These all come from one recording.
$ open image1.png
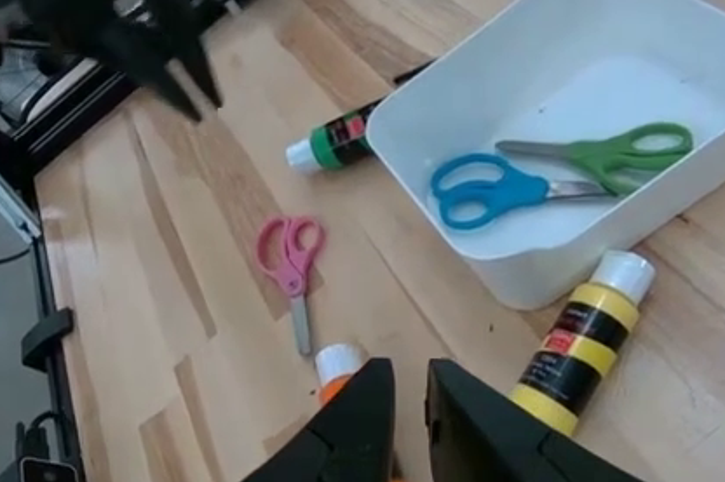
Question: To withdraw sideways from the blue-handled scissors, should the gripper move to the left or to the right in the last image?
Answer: Left.

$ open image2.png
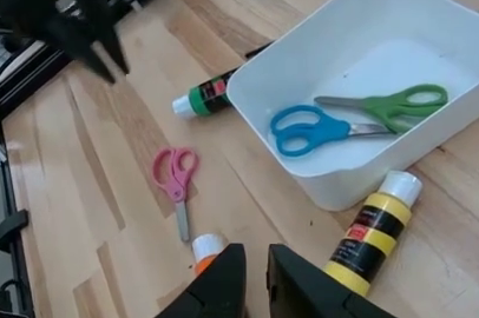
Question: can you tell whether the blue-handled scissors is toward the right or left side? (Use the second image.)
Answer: Right.

